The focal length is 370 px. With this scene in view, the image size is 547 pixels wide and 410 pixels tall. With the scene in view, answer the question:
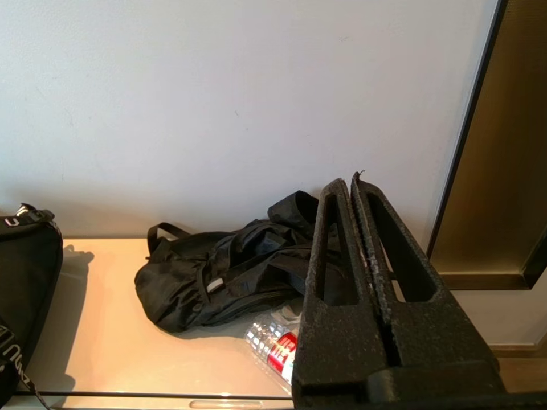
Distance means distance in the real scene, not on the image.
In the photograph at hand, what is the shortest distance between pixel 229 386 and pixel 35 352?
14.78 inches

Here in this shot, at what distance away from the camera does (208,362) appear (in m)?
0.65

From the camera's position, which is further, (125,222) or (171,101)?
(125,222)

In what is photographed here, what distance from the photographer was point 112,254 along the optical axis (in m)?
0.85

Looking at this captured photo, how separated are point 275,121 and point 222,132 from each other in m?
0.10

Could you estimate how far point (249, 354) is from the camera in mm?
647

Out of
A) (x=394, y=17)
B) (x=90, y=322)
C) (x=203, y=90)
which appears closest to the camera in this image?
(x=394, y=17)

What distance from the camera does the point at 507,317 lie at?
3.506 ft

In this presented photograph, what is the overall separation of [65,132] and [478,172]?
0.76 meters

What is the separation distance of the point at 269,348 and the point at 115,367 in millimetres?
286

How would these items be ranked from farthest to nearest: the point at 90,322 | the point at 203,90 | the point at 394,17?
1. the point at 90,322
2. the point at 203,90
3. the point at 394,17

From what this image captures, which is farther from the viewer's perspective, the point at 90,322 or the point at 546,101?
the point at 90,322

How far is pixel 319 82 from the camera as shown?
0.56 meters

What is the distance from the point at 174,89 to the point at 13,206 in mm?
527

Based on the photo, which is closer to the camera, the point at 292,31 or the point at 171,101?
the point at 292,31

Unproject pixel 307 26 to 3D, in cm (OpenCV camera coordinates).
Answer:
(4.8, -24.6, 50.4)

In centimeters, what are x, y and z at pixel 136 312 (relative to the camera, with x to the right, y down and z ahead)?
(-26.6, 21.1, 73.6)

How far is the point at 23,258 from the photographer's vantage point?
677mm

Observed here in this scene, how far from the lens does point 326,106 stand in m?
0.59

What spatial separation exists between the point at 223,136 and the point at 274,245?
211 millimetres

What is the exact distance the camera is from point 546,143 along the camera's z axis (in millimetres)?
613

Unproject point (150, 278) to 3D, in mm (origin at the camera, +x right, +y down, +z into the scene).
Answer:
(-223, 134, 690)

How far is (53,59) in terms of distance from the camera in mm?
586
